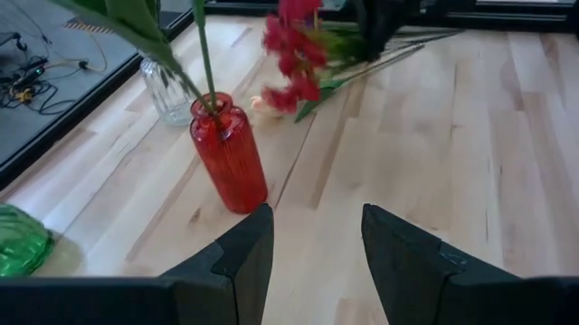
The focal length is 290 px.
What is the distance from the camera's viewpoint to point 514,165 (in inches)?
12.86

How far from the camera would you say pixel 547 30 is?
1.600 feet

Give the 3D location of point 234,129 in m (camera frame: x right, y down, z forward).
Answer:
(-0.048, -0.030, 0.246)

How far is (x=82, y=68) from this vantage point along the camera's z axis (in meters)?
2.28

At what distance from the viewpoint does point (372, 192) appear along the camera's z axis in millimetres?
323

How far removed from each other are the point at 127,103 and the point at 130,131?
77 millimetres

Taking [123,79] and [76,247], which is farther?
[123,79]

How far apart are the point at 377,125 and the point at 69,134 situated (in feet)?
1.50

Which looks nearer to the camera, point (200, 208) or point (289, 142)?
point (200, 208)

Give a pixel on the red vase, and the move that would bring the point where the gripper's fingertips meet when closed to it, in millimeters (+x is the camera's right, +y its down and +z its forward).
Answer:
(226, 154), offset (-67, -28, 146)

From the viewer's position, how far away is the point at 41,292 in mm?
35

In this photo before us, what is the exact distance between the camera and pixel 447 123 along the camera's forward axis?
37.9 cm

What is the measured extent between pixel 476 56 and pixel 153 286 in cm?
56.6

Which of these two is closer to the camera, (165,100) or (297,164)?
(297,164)

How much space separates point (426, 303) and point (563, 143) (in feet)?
1.32

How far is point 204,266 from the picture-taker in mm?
61

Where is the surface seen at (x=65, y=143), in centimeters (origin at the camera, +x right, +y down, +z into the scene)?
(-33.7, -3.3, 43.1)

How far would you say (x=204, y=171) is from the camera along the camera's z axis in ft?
1.21
